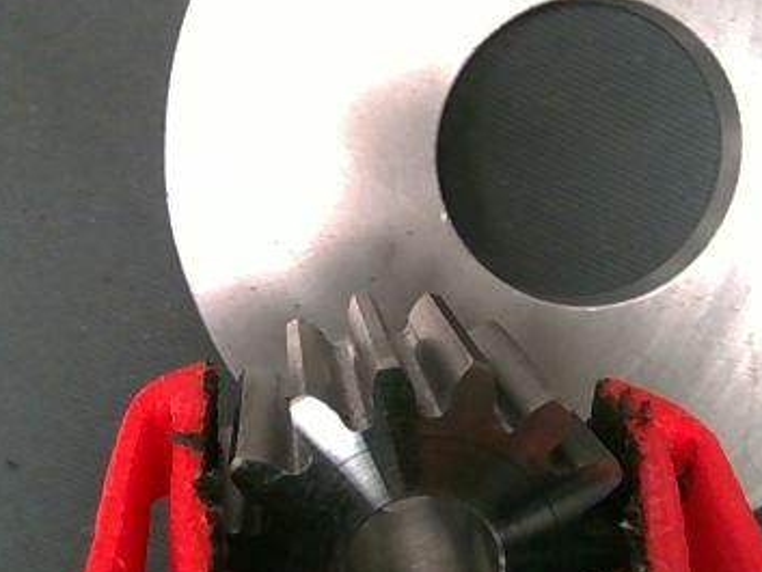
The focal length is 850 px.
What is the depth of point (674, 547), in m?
0.073
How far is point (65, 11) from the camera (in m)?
0.145
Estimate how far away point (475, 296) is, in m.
0.145
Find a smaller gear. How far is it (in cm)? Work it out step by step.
Pixel: (415, 549)
Edge pixels: (242, 500), (603, 500)
Size in the image = 603 - 242 = 361 px
Actual size ≈ 3.4 cm
Depth = focal length * actual size / size in the image = 850 * 3.4 / 361 = 8.0 cm
